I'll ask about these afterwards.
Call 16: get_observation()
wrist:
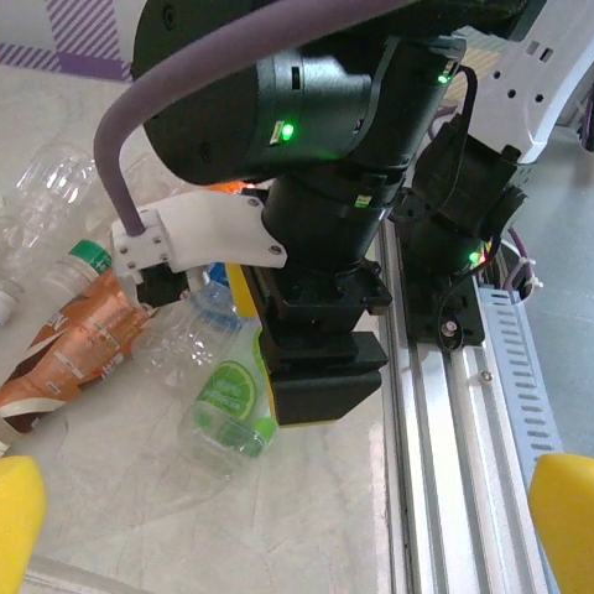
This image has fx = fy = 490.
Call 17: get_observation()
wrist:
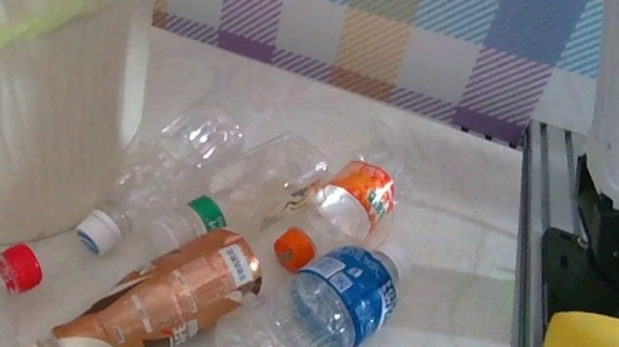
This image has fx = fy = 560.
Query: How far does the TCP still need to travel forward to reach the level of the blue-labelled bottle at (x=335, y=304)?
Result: 9in.
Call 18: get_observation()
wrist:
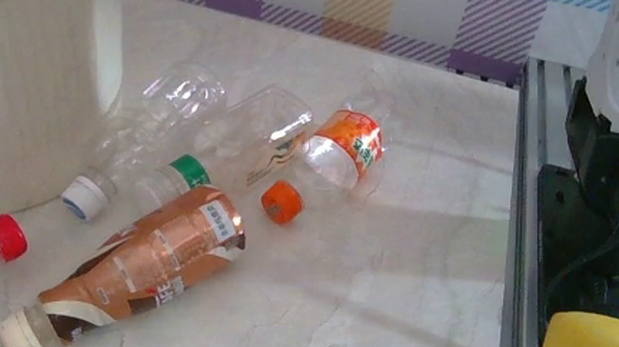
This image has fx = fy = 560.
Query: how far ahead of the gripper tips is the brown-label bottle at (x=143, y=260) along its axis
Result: 8in.
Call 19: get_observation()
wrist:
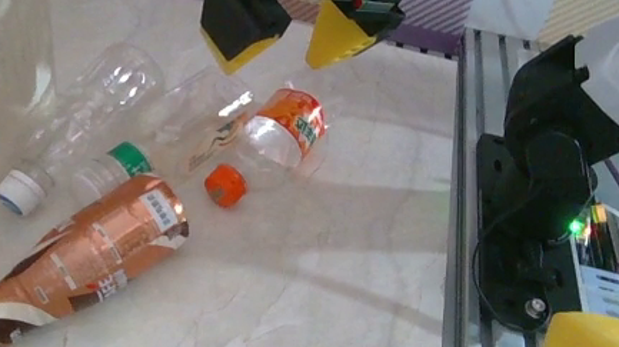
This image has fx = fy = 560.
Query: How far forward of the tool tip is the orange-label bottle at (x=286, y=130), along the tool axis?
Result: 13in.
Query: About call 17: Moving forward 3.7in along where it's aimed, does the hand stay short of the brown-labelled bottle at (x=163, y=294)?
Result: Yes.
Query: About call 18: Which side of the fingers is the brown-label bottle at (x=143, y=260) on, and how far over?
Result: Left 3in.
